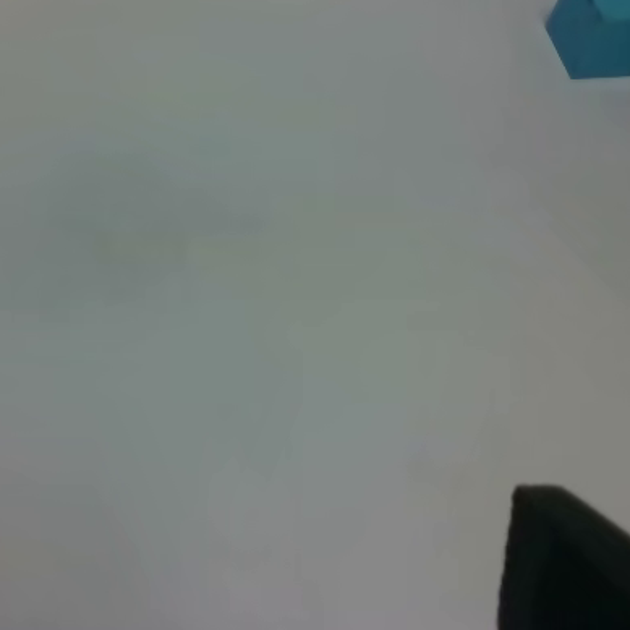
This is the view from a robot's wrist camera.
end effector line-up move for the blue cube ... Right by 17.7 cm, up by 0.8 cm
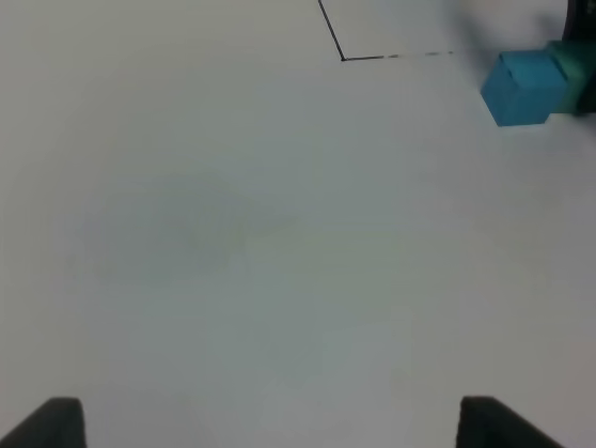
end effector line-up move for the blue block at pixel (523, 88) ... Right by 17.6 cm, up by 1.0 cm
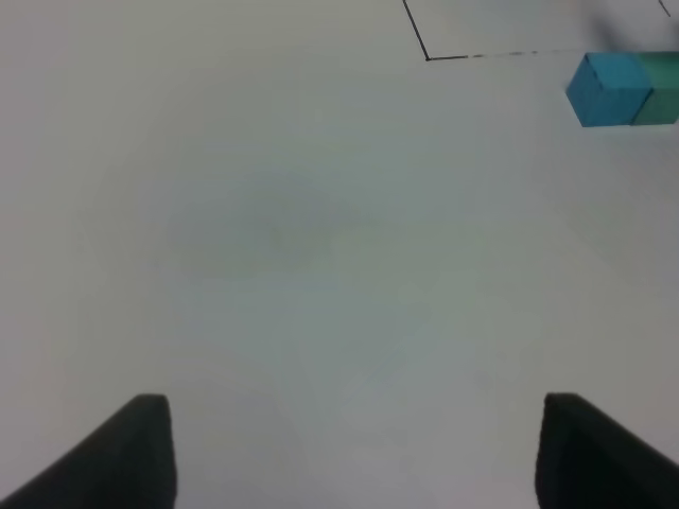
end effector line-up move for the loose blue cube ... Right by 17.7 cm, up by 0.9 cm
